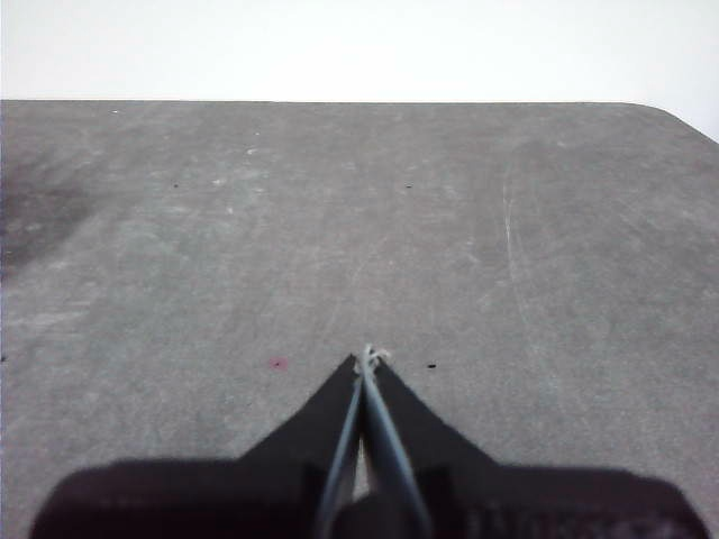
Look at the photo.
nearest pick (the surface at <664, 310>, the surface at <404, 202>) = The surface at <664, 310>.
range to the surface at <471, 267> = 377 mm.
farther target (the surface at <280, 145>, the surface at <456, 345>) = The surface at <280, 145>.
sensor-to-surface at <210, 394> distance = 273 mm.
